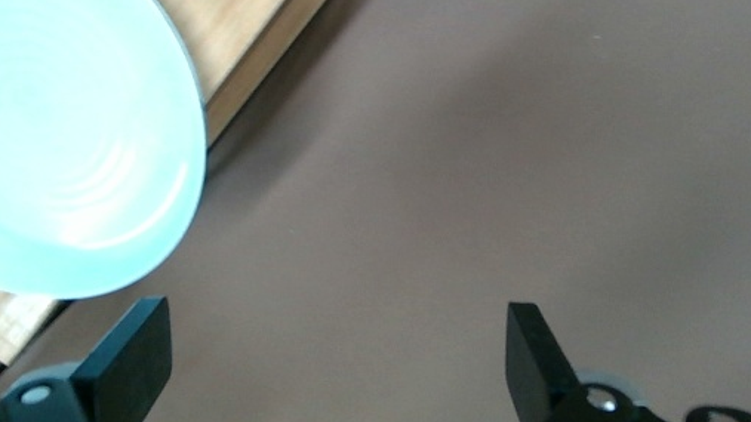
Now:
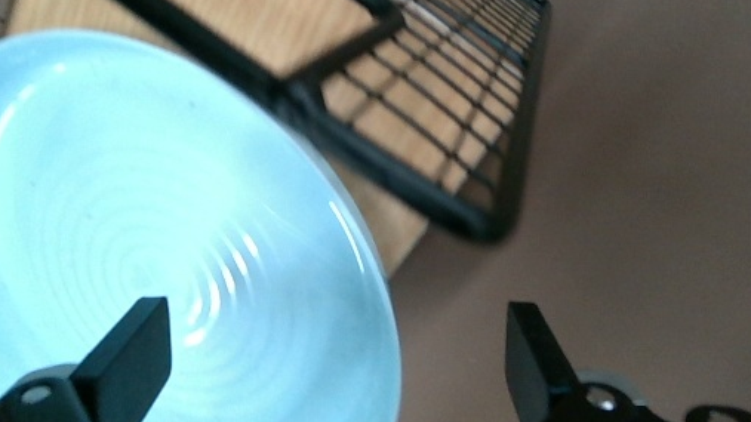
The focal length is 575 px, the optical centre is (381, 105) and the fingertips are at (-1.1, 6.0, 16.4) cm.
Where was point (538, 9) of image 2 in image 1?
out of view
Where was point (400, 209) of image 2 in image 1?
[218, 49]
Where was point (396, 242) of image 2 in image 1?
[213, 71]
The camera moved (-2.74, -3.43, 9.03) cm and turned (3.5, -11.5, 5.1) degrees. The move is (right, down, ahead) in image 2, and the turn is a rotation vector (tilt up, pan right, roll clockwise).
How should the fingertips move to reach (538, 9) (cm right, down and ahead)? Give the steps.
Match in image 1: out of view, so can't triangulate
Estimated depth ≈ 28.3 cm
Right of the camera = (x − centre x) × depth / focal length = (538 − 381) × 28.3 / 575 = 7.7 cm
Down from the camera = (y − centre y) × depth / focal length = (9 − 105) × 28.3 / 575 = -4.7 cm
Offset = (right, down, depth) − fingertips = (7.7, -4.7, 28.3) − (-1.1, 6.0, 16.4) = (8.8, -10.7, 11.9) cm
Would closing now pinch that exact spot? no
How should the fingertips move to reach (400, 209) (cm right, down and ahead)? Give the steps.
Match in image 1: (218, 49)
Lens distortion: small
With the camera's turn undone = (218, 49) rotated by (-3.5, 11.5, -5.1) degrees = (335, 95)
Shift in y = 95 − 209 = -114 px
Pixels from centre = 95 − 105 = -10 px
Depth = (focal length × move down − pixels from centre × move ahead) / shift = (575 × (-3.43) − (-10) × 9.03) / (-114) = (-1972.25 − (-90.3)) / (-114) = -1881.95 / (-114) = 16.5 cm
Right of the camera = (x − centre x) × depth / focal length = (400 − 381) × 16.5 / 575 = 0.5 cm
Down from the camera = (y − centre y) × depth / focal length = (209 − 105) × 16.5 / 575 = 3.0 cm
Offset = (right, down, depth) − fingertips = (0.5, 3.0, 16.5) − (-1.1, 6.0, 16.4) = (1.6, -3.0, 0.1) cm
Would closing now pinch that exact spot? no
